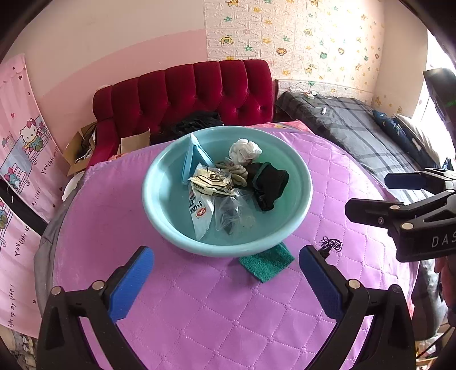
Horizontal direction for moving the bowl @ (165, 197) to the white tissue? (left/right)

right

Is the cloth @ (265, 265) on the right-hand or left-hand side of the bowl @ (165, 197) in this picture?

right

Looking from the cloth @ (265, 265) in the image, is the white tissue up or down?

up

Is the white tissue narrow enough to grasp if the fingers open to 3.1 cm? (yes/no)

No

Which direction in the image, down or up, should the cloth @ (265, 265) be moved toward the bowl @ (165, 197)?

up

